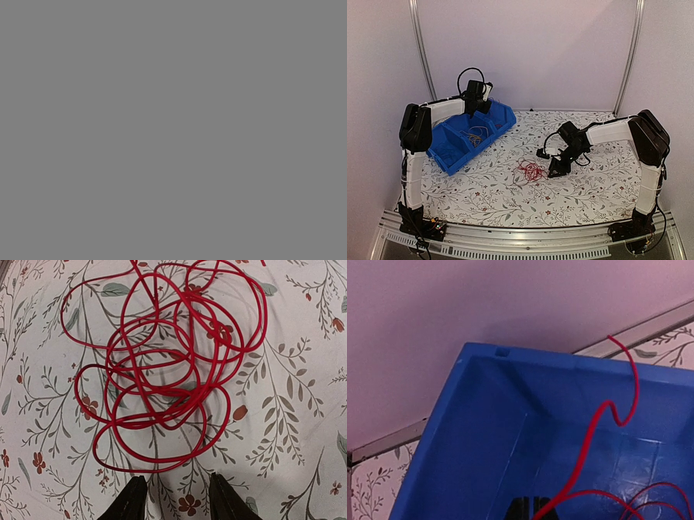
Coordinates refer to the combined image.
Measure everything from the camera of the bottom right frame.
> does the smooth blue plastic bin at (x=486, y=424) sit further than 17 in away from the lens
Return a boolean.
False
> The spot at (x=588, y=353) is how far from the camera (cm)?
29.6
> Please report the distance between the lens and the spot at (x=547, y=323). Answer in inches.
10.2
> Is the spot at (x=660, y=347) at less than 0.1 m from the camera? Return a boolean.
False
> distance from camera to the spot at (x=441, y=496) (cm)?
18.3
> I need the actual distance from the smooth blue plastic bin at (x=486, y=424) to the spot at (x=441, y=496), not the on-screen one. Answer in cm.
7.0
